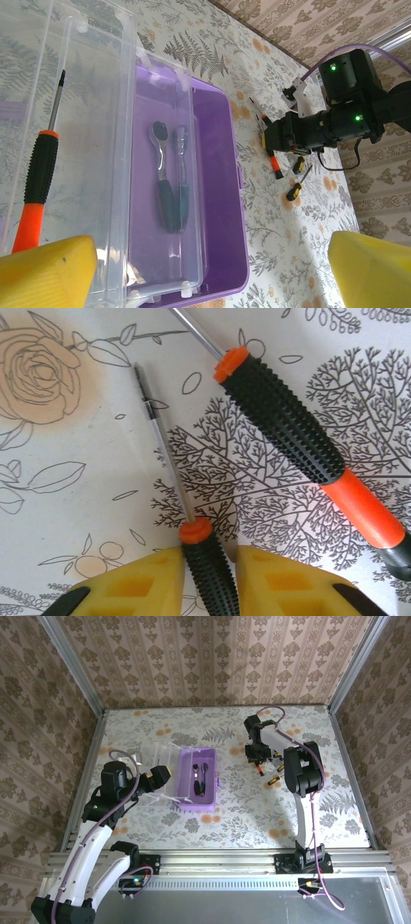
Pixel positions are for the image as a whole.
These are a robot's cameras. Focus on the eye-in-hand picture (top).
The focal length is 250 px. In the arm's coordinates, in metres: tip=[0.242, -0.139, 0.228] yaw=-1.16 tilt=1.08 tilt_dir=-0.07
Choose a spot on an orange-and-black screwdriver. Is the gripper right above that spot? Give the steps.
Orange-and-black screwdriver: pixel (37, 186)
Going straight down, the gripper lands at: (68, 263)
Error right in the image: about -0.053 m
Error up in the image: about 0.036 m
Image right, in the arm's axes = (cos(yaw), sin(yaw)) = (cos(-1.16), sin(-1.16)) = (0.399, -0.917)
Image up, in the arm's axes = (-sin(yaw), cos(yaw)) = (0.917, 0.399)
Move = error right * image right + error up * image up = -0.053 * (0.399, -0.917) + 0.036 * (0.917, 0.399) = (0.012, 0.063) m
Goal = tip + move = (0.242, -0.139) + (0.012, 0.063) = (0.254, -0.076) m
Distance to move = sqrt(0.012^2 + 0.063^2) = 0.064 m
Lined up (within 0.02 m)? 0.064 >= 0.02, so no
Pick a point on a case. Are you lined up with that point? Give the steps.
Case: pixel (225, 211)
Going straight down, the gripper lands at: (68, 263)
Error right in the image: about 0.168 m
Error up in the image: about 0.064 m
Image right, in the arm's axes = (cos(yaw), sin(yaw)) = (cos(-1.16), sin(-1.16)) = (0.399, -0.917)
Image up, in the arm's axes = (-sin(yaw), cos(yaw)) = (0.917, 0.399)
Move = error right * image right + error up * image up = 0.168 * (0.399, -0.917) + 0.064 * (0.917, 0.399) = (0.126, -0.129) m
Goal = tip + move = (0.242, -0.139) + (0.126, -0.129) = (0.368, -0.268) m
Distance to move = sqrt(0.126^2 + (-0.129)^2) = 0.180 m
Lined up (within 0.02 m)? 0.180 >= 0.02, so no
